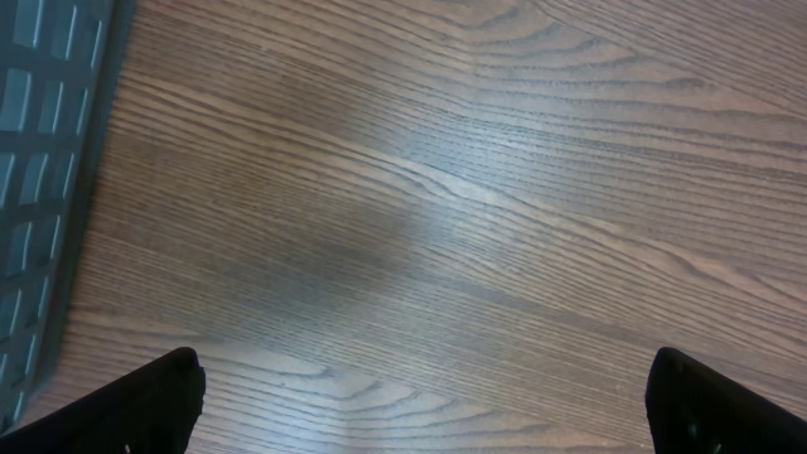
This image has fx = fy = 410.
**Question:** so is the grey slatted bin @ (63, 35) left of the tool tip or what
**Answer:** yes

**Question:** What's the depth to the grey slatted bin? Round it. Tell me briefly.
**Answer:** 0.19 meters from the camera.

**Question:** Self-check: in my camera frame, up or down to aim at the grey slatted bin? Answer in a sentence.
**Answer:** That's a move up.

